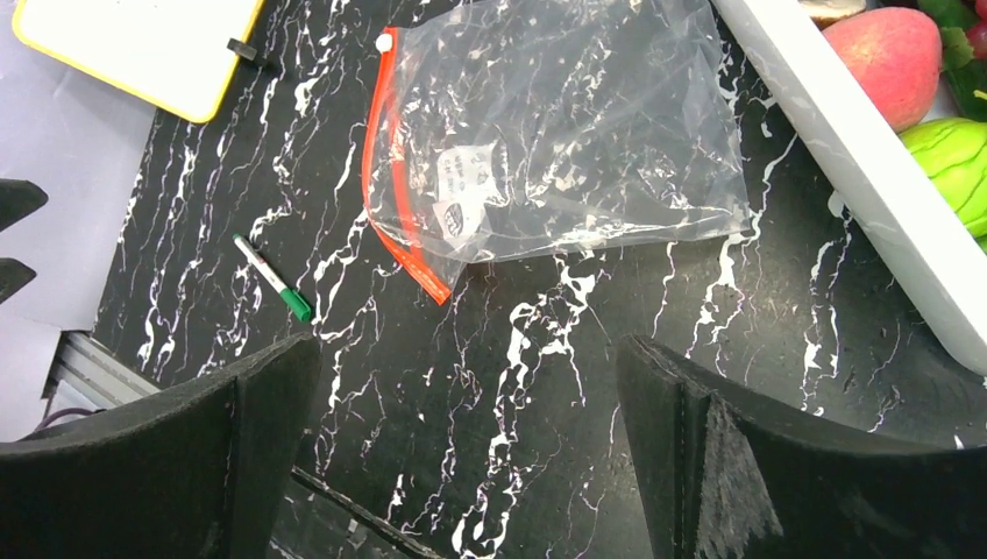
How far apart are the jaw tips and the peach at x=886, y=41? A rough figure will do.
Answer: 27 cm.
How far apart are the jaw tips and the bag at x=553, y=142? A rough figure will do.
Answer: 29 cm.
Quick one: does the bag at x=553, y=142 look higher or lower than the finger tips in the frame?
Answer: Higher.
